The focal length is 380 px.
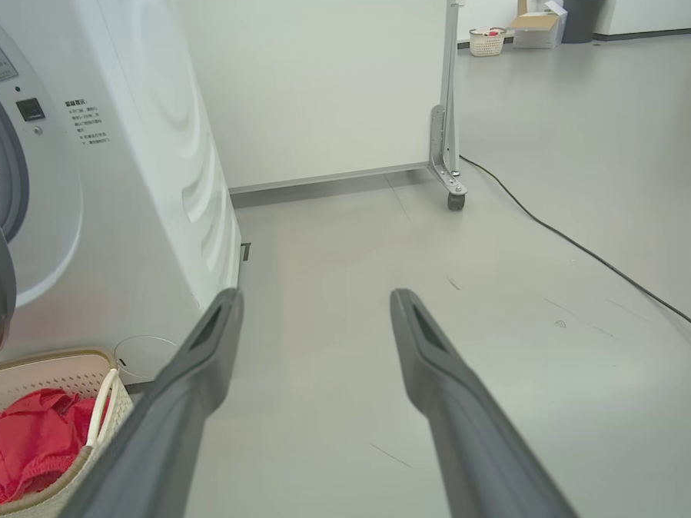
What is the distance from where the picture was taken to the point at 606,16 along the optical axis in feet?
8.276

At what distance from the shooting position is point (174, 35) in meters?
0.576

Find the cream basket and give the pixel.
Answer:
(3, 362)

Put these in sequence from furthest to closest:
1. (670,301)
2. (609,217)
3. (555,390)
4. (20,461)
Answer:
1. (609,217)
2. (670,301)
3. (555,390)
4. (20,461)

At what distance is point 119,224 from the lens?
41.6cm

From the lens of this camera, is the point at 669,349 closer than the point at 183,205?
No

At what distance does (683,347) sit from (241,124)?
99.2 cm

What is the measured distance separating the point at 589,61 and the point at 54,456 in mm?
2719

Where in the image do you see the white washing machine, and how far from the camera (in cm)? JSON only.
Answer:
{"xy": [141, 143], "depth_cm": 39.2}

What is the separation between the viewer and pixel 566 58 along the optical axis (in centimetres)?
224.1

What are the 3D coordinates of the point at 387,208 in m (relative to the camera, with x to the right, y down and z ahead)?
(0.106, -0.136, 1.051)

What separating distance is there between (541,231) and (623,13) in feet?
8.007

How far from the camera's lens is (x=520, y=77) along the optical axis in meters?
2.019

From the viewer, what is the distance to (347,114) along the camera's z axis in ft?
3.327

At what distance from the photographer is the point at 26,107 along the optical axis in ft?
1.117

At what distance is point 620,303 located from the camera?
711 mm

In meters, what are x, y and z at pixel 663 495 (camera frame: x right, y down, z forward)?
(0.365, 0.272, 0.459)

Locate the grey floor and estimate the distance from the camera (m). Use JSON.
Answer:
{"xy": [502, 359], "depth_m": 0.632}

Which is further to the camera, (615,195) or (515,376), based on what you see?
(615,195)

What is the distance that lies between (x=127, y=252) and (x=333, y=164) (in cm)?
74.1

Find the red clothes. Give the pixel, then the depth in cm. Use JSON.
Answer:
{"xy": [17, 451], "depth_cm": 41.2}
